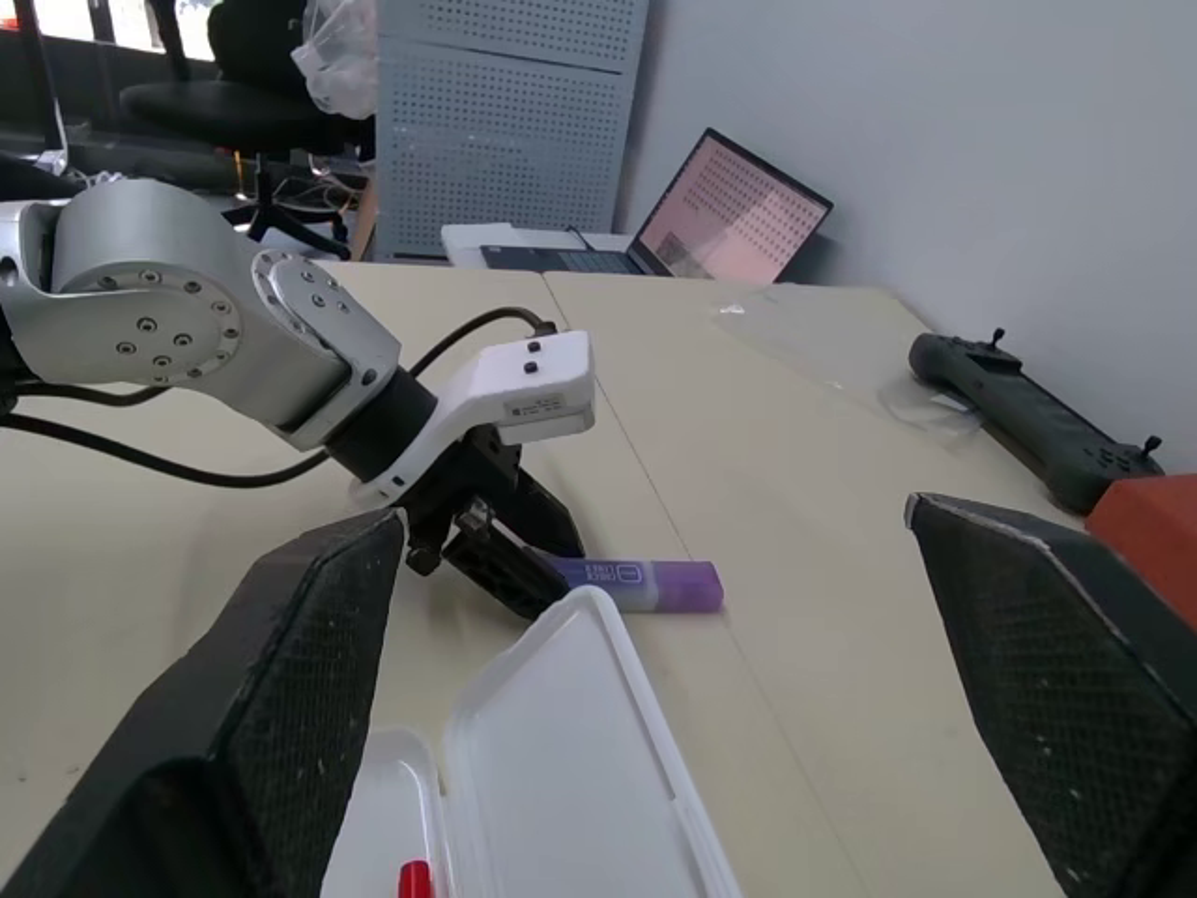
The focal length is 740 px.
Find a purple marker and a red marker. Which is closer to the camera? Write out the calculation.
Purple marker: at (666, 588), depth ≈ 36.9 cm
Red marker: at (421, 870), depth ≈ 23.8 cm
Compare the depths: 23.8 < 36.9
Closer: red marker
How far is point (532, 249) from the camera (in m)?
1.189
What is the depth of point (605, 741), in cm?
22.4
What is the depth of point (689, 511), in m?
0.442
